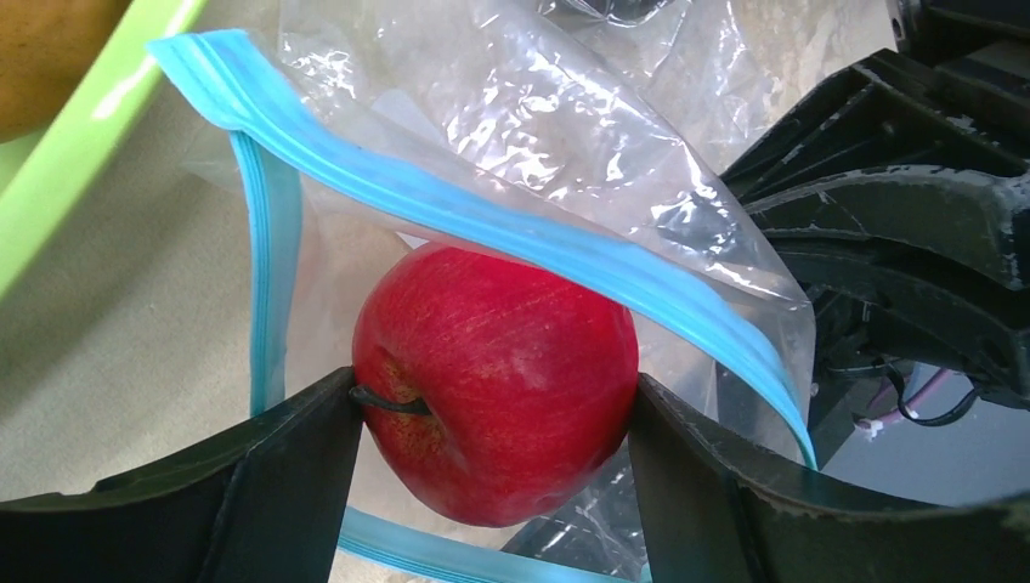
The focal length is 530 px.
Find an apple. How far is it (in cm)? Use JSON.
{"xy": [494, 349], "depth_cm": 11.2}
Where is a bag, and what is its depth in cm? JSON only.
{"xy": [559, 173], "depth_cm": 20.5}
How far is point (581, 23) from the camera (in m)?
0.22
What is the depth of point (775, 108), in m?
0.28
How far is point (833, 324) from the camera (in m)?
0.32
